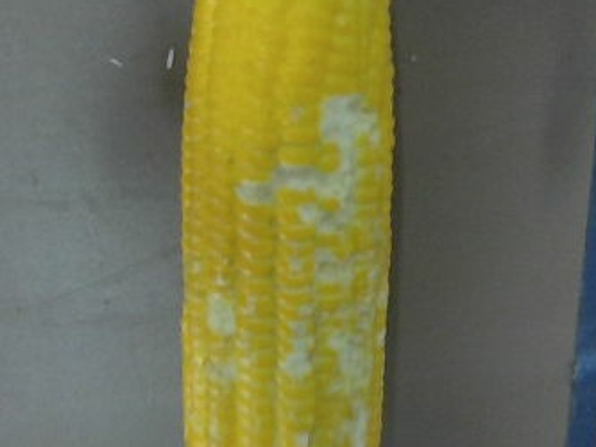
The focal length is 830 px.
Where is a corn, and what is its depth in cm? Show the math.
Pixel: (287, 126)
Opposite edges: (183, 160), (391, 160)
Size in pixels = 391 - 183 = 208 px
Physical size: about 4.4 cm
Distance = focal length * physical size / size in pixels = 830 * 4.4 / 208 = 17.6 cm
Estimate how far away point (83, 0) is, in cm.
19.7
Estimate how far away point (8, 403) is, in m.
0.24
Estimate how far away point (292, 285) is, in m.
0.17
